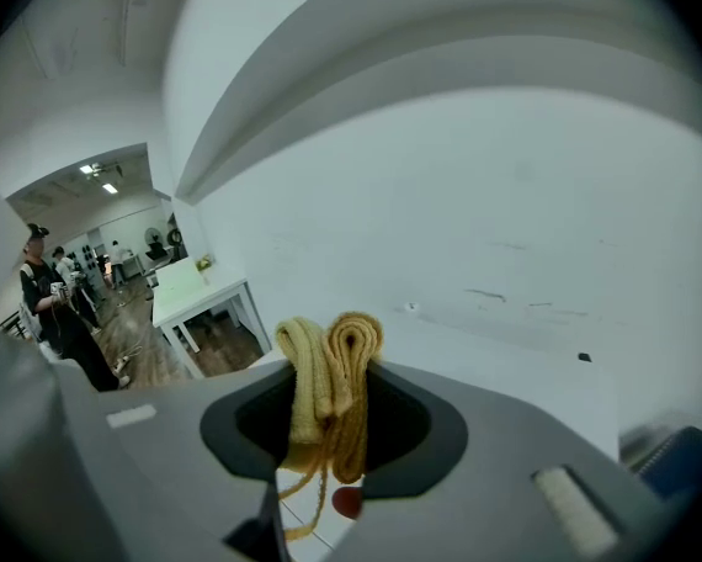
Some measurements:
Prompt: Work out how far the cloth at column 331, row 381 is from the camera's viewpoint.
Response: 8.5 centimeters

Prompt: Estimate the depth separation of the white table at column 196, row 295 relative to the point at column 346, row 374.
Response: 88.1 centimeters

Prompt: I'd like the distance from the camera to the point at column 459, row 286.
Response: 34.3 centimeters

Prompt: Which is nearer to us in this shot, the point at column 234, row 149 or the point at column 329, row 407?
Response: the point at column 329, row 407

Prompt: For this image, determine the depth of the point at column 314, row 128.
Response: 38.0 centimeters

